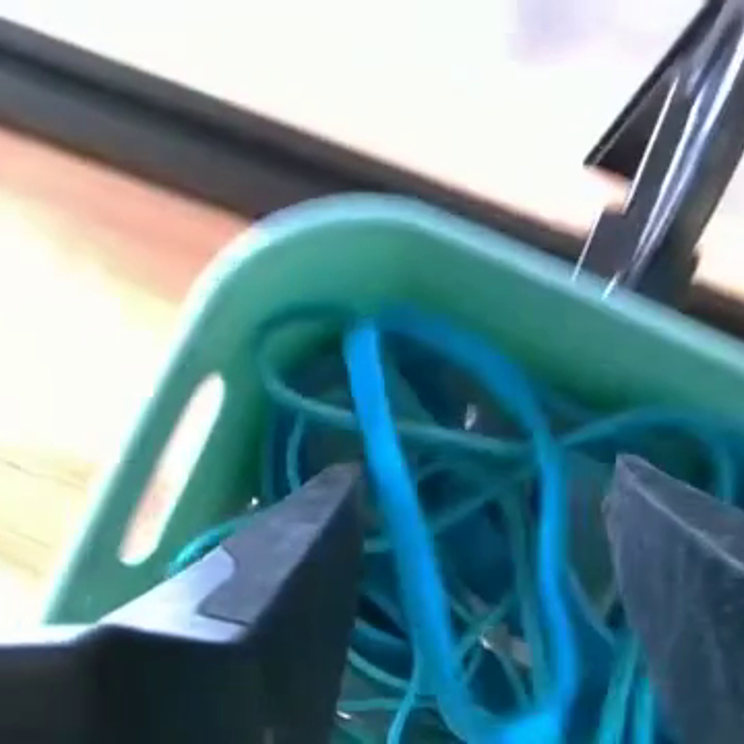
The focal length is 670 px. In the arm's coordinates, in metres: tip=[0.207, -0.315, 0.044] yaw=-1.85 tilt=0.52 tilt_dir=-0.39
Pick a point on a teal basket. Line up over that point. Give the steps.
Teal basket: pixel (364, 251)
Spot straight below the gripper: (474, 485)
Error right in the picture ≈ -0.022 m
Error up in the picture ≈ 0.040 m
Picture right, in the arm's axes = (cos(yaw), sin(yaw)) = (cos(-1.85), sin(-1.85)) = (-0.276, -0.961)
Picture up, in the arm's axes = (-sin(yaw), cos(yaw)) = (0.961, -0.276)
Move = error right * picture right + error up * picture up = -0.022 * (-0.276, -0.961) + 0.040 * (0.961, -0.276) = (0.045, 0.010) m
New position = tip + move = (0.207, -0.315) + (0.045, 0.010) = (0.252, -0.305) m
Distance to move = sqrt(0.045^2 + 0.010^2) = 0.046 m
Lined up to begin with (within 0.02 m)? 0.046 >= 0.02, so no
